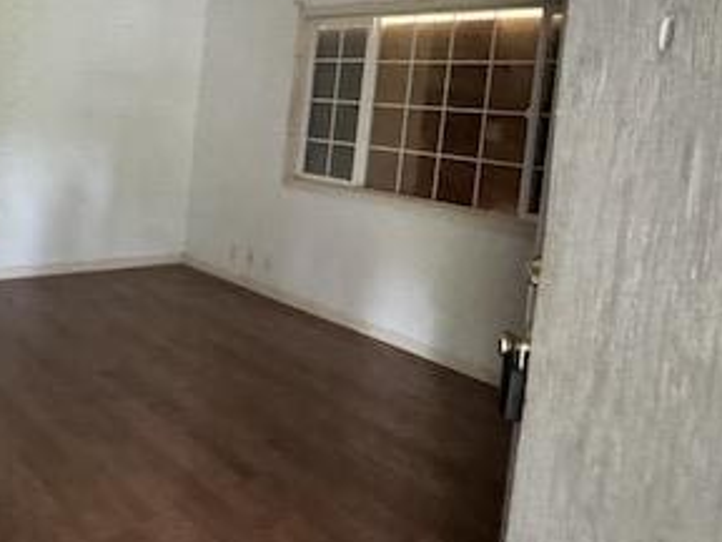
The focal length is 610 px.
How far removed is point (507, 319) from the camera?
11.1ft

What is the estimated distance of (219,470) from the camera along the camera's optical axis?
2386 mm

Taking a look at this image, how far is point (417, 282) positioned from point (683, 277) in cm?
327

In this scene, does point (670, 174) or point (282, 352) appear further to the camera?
point (282, 352)

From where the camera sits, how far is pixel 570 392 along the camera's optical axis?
0.71 m

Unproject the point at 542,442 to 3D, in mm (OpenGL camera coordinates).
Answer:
(215, -193, -795)

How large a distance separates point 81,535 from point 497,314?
2214 millimetres

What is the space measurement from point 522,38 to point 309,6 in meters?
1.60

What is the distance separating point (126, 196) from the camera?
15.5 ft

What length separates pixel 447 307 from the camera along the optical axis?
3.63 metres

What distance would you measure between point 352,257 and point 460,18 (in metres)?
1.66

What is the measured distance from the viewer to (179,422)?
269 cm

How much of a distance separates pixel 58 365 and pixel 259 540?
160cm

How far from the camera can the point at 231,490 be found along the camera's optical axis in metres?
2.28

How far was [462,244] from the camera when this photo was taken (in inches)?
139

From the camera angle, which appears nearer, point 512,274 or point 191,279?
point 512,274

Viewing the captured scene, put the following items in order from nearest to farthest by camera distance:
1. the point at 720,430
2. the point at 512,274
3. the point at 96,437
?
the point at 720,430
the point at 96,437
the point at 512,274

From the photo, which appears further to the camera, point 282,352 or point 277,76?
point 277,76

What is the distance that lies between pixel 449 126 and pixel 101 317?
7.99 feet

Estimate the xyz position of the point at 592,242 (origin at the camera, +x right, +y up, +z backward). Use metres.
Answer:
(0.25, 0.04, -0.67)

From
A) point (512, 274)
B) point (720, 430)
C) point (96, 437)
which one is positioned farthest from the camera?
point (512, 274)

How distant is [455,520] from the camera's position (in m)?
2.31

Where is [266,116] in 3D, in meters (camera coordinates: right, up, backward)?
(-0.72, 1.20, -4.44)
